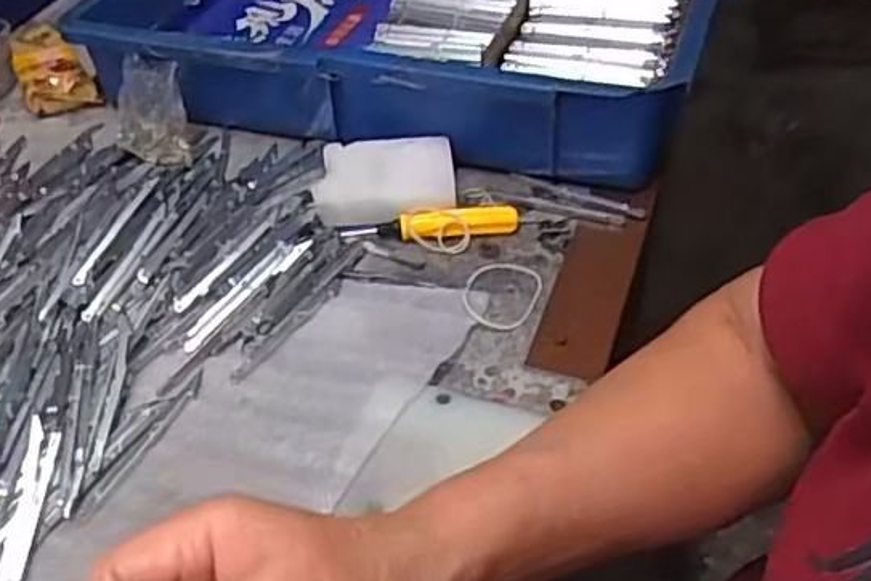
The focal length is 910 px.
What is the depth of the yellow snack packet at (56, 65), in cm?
72.7
